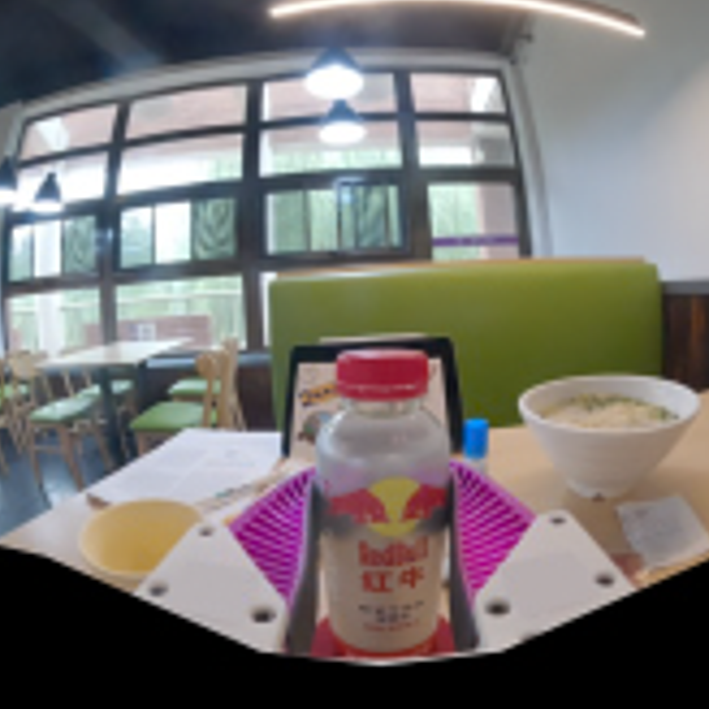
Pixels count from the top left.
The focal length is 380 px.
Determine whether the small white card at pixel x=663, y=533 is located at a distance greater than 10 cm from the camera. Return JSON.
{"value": true}
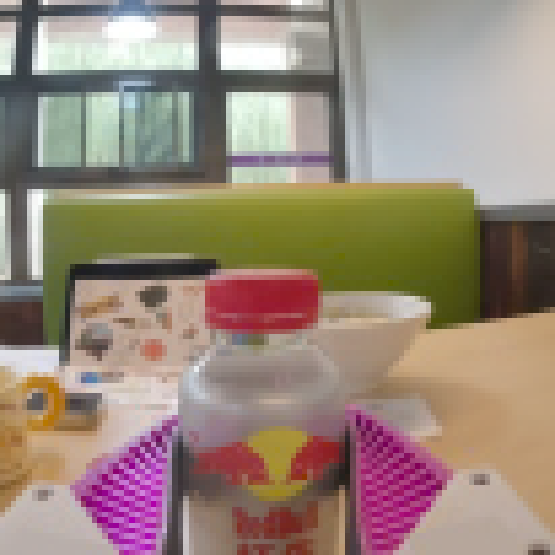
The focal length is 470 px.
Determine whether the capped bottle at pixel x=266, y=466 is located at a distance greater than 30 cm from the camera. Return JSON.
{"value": false}
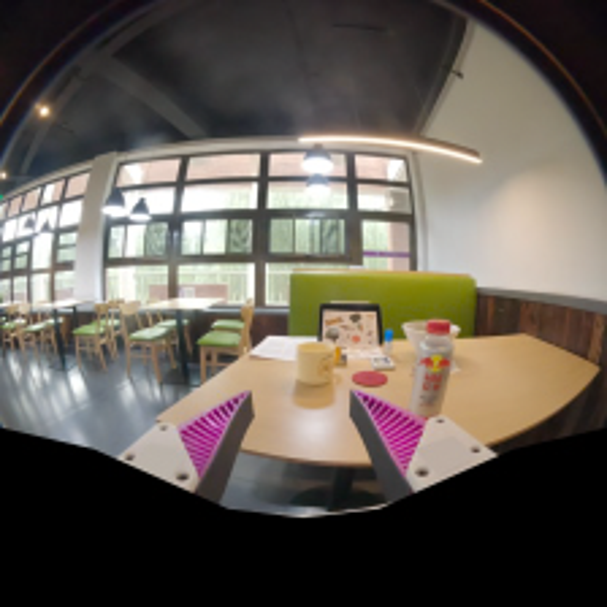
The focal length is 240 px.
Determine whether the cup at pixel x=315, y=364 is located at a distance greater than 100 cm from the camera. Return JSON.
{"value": false}
